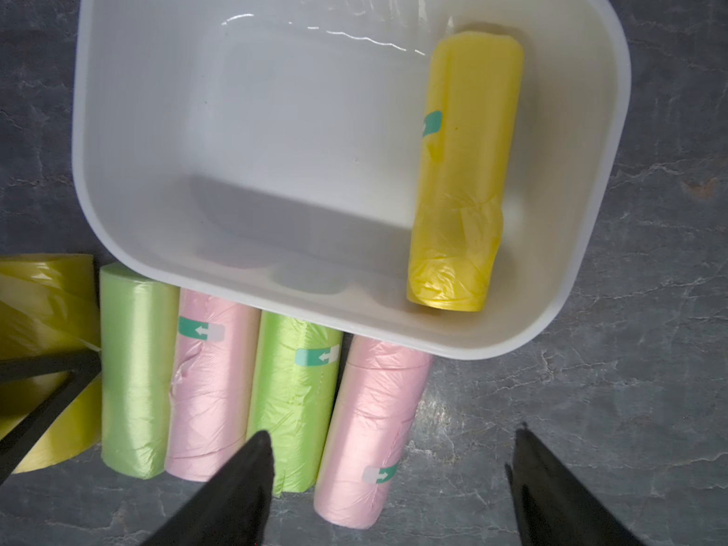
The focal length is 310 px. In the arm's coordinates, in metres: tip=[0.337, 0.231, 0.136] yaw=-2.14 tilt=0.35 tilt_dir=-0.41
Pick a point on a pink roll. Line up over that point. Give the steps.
Pink roll: at (385, 370)
Spot straight below the gripper: (399, 349)
Gap right in the image ≈ -0.007 m
Gap up in the image ≈ -0.012 m
Image right, in the arm's axes = (cos(yaw), sin(yaw)) = (cos(-2.14), sin(-2.14)) = (-0.539, -0.842)
Image up, in the arm's axes = (-sin(yaw), cos(yaw)) = (0.842, -0.539)
Move = gap right × image right + gap up × image up = -0.007 × (-0.539, -0.842) + (-0.012) × (0.842, -0.539) = (-0.006, 0.012) m
New position = tip + move = (0.337, 0.231) + (-0.006, 0.012) = (0.331, 0.243) m
Length of the move = √((-0.006)² + 0.012²) = 0.013 m
Lined up already (within 0.02 m)? 0.013 < 0.02, so yes
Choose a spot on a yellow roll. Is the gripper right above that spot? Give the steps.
Yellow roll: at (476, 61)
Spot straight below the gripper: (399, 349)
Gap right in the image ≈ 0.037 m
Gap up in the image ≈ 0.137 m
Image right, in the arm's axes = (cos(yaw), sin(yaw)) = (cos(-2.14), sin(-2.14)) = (-0.539, -0.842)
Image up, in the arm's axes = (-sin(yaw), cos(yaw)) = (0.842, -0.539)
Move = gap right × image right + gap up × image up = 0.037 × (-0.539, -0.842) + 0.137 × (0.842, -0.539) = (0.095, -0.105) m
New position = tip + move = (0.337, 0.231) + (0.095, -0.105) = (0.432, 0.126) m
Length of the move = √(0.095² + (-0.105)²) = 0.142 m
Lined up (within 0.02 m)? 0.142 ≥ 0.02, so no
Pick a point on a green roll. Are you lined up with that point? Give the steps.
Green roll: at (140, 302)
Spot straight below the gripper: (399, 349)
Gap right in the image ≈ -0.150 m
Gap up in the image ≈ 0.024 m
Image right, in the arm's axes = (cos(yaw), sin(yaw)) = (cos(-2.14), sin(-2.14)) = (-0.539, -0.842)
Image up, in the arm's axes = (-sin(yaw), cos(yaw)) = (0.842, -0.539)
Move = gap right × image right + gap up × image up = -0.150 × (-0.539, -0.842) + 0.024 × (0.842, -0.539) = (0.101, 0.113) m
New position = tip + move = (0.337, 0.231) + (0.101, 0.113) = (0.438, 0.344) m
Length of the move = √(0.101² + 0.113²) = 0.152 m
Lined up (within 0.02 m)? 0.152 ≥ 0.02, so no
